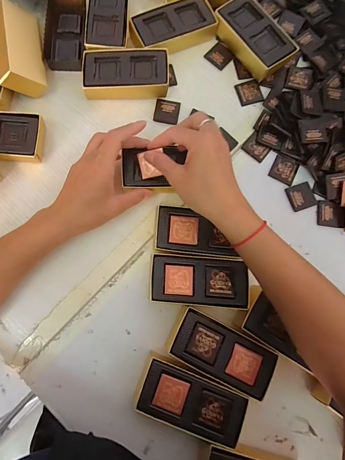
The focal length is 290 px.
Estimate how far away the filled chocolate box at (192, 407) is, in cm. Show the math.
Edges: (142, 382), (242, 425)
Physical size ~ 12.2 cm
Size in the image = sqrt((242 - 142)**2 + (425 - 382)**2) = 109 px
Depth = focal length * physical size / size in the image = 290 * 12.2 / 109 = 32.5 cm
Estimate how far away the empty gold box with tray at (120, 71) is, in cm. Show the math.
Edges: (82, 75), (169, 73)
Physical size ~ 11.9 cm
Size in the image = sqrt((169 - 82)**2 + (75 - 73)**2) = 87 px
Depth = focal length * physical size / size in the image = 290 * 11.9 / 87 = 39.7 cm
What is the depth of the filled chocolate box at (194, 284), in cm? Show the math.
Edges: (151, 277), (248, 286)
Physical size ~ 11.8 cm
Size in the image = sqrt((248 - 151)**2 + (286 - 277)**2) = 97 px
Depth = focal length * physical size / size in the image = 290 * 11.8 / 97 = 35.3 cm
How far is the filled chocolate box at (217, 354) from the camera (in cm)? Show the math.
Edges: (176, 329), (271, 379)
Physical size ~ 12.4 cm
Size in the image = sqrt((271 - 176)**2 + (379 - 329)**2) = 107 px
Depth = focal length * physical size / size in the image = 290 * 12.4 / 107 = 33.6 cm
